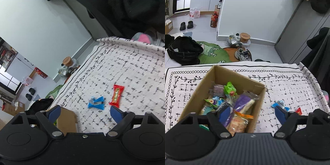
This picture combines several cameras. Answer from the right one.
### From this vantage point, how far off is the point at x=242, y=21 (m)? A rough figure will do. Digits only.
1.02

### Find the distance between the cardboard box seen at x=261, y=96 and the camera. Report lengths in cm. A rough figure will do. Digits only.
23

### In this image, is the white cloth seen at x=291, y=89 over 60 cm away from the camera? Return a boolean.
false

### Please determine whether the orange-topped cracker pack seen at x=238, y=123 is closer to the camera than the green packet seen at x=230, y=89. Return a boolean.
true

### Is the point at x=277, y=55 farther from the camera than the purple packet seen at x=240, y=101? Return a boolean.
true

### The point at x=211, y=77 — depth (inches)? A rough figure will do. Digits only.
9

